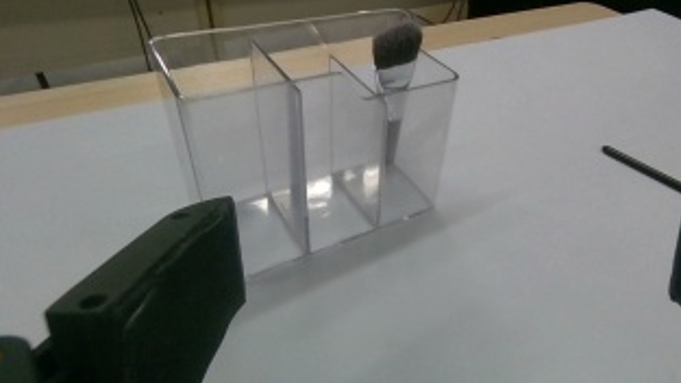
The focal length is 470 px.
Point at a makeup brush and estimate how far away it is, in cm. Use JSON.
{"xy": [397, 42], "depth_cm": 18.2}
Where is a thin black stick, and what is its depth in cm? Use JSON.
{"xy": [634, 164], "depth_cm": 33.7}
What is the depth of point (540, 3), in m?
1.50
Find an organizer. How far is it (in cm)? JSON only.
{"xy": [292, 120], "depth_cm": 19.0}
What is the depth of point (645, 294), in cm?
24.7
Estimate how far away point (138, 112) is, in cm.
33.2
